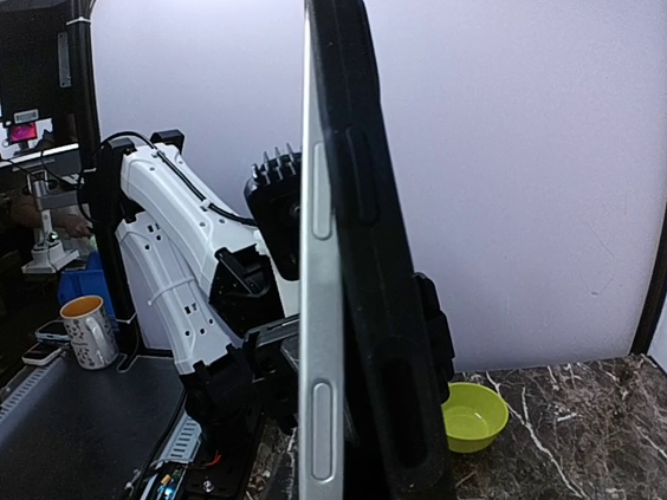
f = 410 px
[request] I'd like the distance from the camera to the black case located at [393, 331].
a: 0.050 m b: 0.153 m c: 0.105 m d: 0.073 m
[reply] d: 0.073 m
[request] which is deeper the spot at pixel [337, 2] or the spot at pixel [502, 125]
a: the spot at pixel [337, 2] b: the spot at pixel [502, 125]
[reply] b: the spot at pixel [502, 125]
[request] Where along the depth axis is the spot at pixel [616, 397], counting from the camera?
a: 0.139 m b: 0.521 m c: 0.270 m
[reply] b: 0.521 m
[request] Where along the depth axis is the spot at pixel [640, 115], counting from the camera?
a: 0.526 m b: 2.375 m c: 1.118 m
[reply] a: 0.526 m
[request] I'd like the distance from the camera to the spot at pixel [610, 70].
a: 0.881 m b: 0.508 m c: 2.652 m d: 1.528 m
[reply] b: 0.508 m
